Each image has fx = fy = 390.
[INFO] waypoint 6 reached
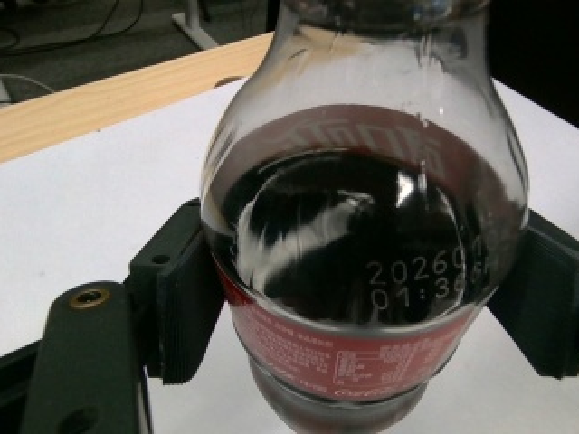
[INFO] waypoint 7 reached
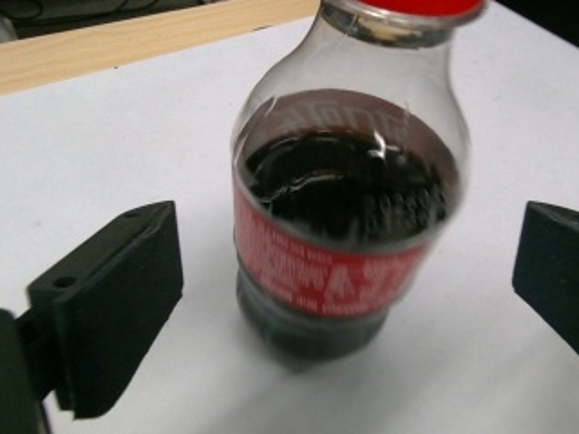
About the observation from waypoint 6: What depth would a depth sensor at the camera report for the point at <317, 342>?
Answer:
7.1 cm.
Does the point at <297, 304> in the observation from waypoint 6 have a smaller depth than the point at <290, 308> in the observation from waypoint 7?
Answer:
Yes.
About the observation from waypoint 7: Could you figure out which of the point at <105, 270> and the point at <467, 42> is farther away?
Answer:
The point at <467, 42>.
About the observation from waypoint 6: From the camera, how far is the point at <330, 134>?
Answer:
6.7 cm.
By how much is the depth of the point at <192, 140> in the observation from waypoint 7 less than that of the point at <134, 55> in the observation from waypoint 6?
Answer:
128.5 cm.
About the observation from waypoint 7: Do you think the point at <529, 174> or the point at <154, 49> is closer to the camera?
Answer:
The point at <529, 174>.
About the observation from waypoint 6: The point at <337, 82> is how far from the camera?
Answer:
6.4 cm.
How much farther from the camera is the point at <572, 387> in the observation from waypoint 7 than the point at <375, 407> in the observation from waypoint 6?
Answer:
7.8 cm.
